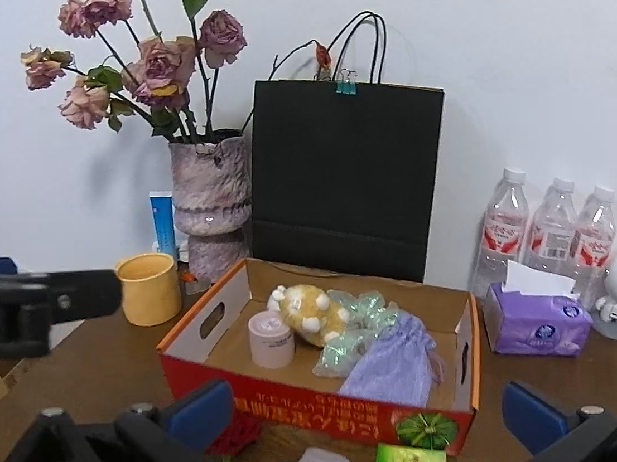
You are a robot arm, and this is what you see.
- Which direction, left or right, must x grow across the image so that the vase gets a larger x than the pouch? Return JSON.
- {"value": "left"}
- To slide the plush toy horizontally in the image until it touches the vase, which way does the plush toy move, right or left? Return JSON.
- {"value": "left"}
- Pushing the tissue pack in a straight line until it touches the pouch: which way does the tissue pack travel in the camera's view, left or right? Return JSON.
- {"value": "left"}
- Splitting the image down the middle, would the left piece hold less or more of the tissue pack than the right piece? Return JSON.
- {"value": "less"}
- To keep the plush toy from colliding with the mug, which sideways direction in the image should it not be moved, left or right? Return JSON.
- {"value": "left"}
